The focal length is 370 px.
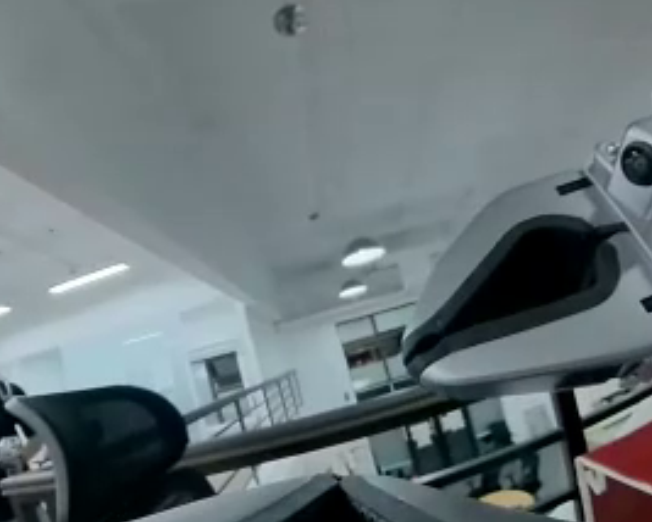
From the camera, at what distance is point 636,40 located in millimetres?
3357

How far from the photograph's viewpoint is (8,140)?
113.3 cm

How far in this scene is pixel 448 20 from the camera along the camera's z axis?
304.3 cm

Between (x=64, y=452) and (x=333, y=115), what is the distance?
13.251 feet

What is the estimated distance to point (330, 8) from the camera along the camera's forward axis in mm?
2659

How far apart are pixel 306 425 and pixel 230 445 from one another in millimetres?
198

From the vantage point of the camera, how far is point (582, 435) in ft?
2.752

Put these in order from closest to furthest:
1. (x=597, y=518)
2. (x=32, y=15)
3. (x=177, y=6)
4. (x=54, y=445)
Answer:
1. (x=54, y=445)
2. (x=597, y=518)
3. (x=32, y=15)
4. (x=177, y=6)

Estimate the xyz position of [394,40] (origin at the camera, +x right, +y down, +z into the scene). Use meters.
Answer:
(0.616, -2.051, 3.150)

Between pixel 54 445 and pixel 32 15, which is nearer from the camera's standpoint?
pixel 54 445

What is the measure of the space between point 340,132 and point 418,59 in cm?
122.0

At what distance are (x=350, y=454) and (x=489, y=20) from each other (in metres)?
8.482

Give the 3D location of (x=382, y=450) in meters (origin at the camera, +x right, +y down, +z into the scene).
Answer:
(1.399, 4.708, 8.410)

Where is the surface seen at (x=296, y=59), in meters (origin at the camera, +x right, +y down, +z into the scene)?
(-0.259, -1.777, 3.070)

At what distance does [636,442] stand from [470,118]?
15.347ft

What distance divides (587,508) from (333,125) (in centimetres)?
407.9

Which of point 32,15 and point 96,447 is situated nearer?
point 96,447

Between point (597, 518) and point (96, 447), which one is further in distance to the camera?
point (597, 518)

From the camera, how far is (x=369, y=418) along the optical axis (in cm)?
85.2

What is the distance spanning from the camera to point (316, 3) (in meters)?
2.580

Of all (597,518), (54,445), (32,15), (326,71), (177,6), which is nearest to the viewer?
(54,445)

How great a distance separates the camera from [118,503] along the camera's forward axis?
0.401 metres

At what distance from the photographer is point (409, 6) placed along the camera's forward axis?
2.818m
